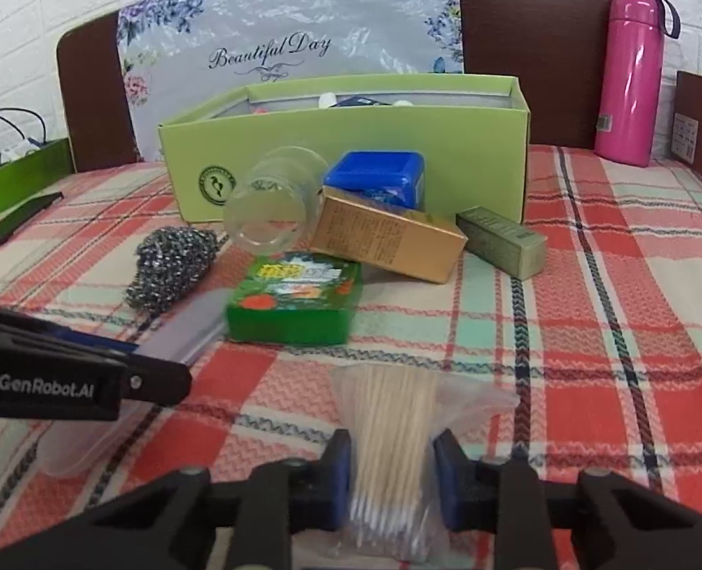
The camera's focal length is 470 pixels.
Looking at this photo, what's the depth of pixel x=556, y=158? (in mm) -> Somewhere near 440 millimetres.
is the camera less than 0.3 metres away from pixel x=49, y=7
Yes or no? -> no
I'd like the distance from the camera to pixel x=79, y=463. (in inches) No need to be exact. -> It's 7 inches away.
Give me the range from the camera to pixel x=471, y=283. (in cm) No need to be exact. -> Around 26 centimetres.
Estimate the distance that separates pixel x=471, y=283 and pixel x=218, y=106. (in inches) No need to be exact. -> It's about 12 inches.
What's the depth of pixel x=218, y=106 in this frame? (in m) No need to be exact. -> Maybe 0.42 metres.
